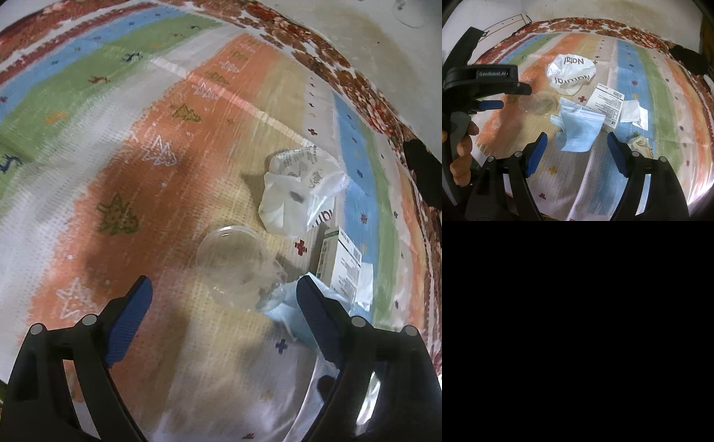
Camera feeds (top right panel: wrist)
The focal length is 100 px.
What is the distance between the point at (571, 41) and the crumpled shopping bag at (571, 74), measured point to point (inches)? About 15.7 inches.
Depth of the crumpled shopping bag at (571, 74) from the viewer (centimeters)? Somewhere near 23.5 centimeters.
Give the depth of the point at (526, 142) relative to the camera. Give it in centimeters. 18.7 centimeters from the camera.
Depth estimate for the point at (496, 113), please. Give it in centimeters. Its depth is about 22.9 centimeters.
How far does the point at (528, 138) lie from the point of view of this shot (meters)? 0.192 meters from the camera.
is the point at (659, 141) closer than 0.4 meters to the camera yes
